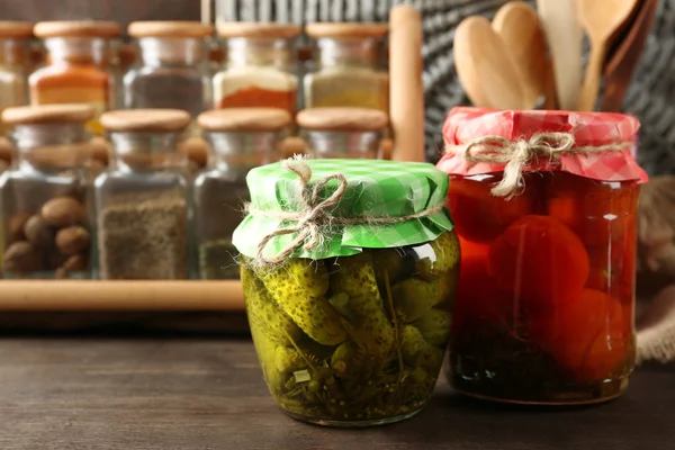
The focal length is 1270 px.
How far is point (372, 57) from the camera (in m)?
0.830
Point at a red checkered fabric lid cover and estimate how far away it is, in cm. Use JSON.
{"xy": [547, 123], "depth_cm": 60.8}
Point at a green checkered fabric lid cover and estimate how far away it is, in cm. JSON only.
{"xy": [354, 203], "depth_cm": 56.9}
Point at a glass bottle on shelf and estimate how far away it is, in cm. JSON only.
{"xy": [230, 178], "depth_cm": 76.8}
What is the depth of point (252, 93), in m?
0.805
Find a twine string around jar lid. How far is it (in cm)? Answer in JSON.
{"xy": [315, 214], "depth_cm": 56.4}
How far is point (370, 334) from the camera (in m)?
0.576
